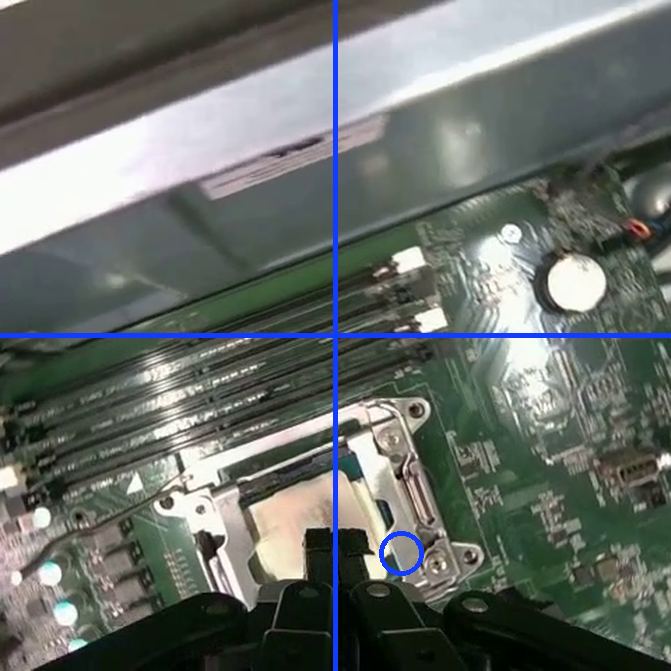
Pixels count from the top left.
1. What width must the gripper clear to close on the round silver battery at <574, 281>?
2.1 cm
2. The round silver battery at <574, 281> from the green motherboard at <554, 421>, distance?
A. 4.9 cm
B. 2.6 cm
A.
